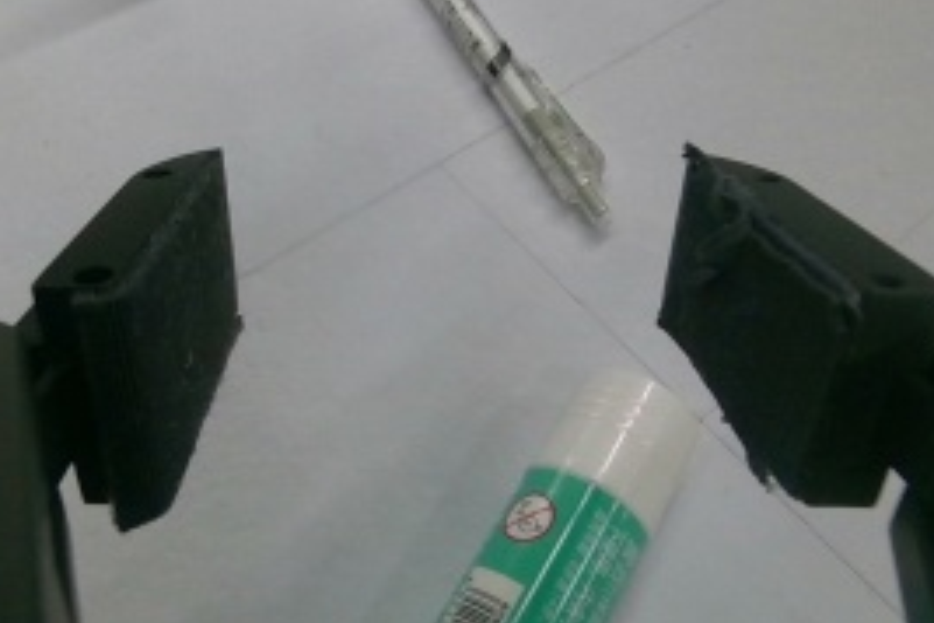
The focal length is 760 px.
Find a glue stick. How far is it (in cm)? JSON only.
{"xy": [547, 558], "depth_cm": 12.7}
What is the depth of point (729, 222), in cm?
9.7
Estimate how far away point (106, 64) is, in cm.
22.2
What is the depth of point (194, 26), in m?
0.232
